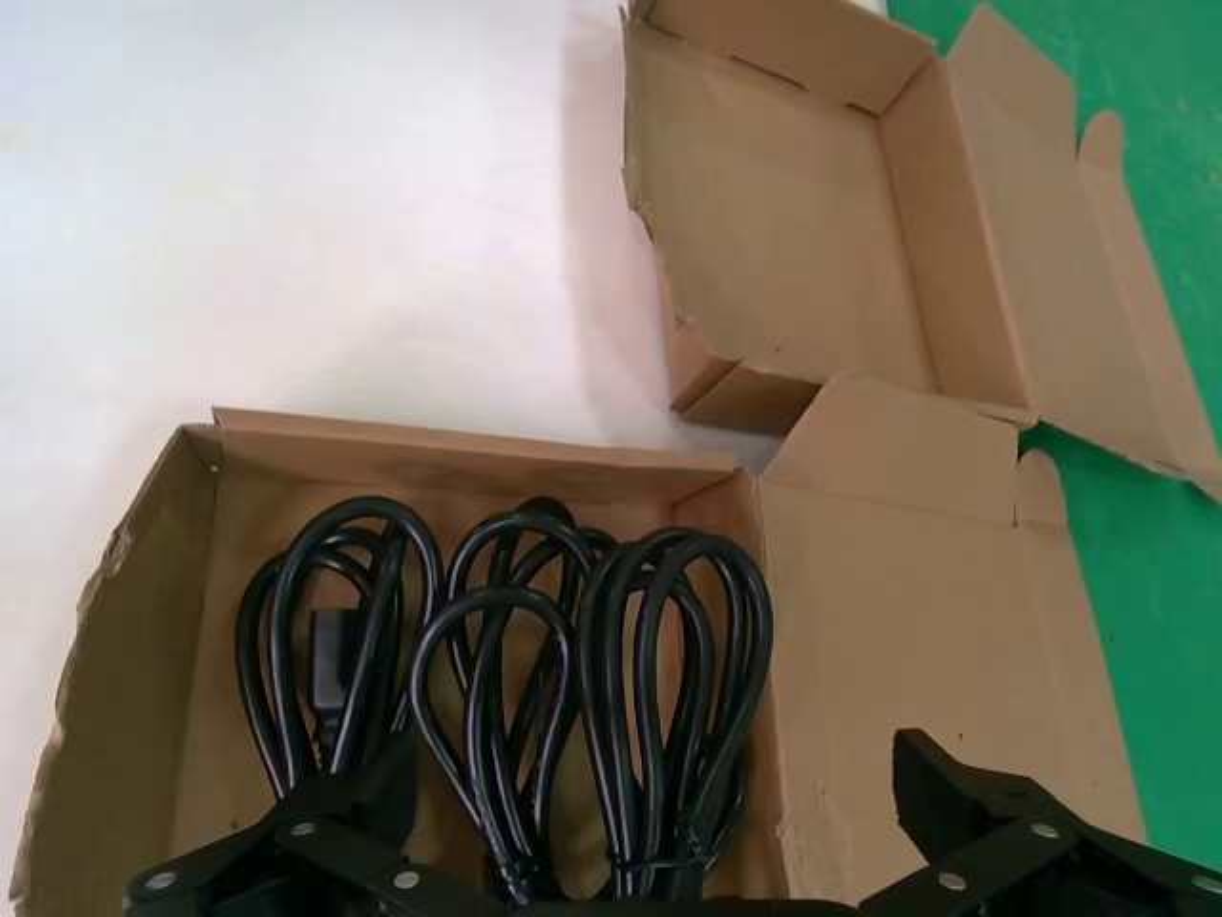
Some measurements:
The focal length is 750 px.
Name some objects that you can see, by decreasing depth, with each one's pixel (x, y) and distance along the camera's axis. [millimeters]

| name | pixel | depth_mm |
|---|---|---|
| open cardboard box | [820, 193] | 431 |
| open cardboard box | [921, 572] | 315 |
| coiled black cable | [537, 621] | 279 |

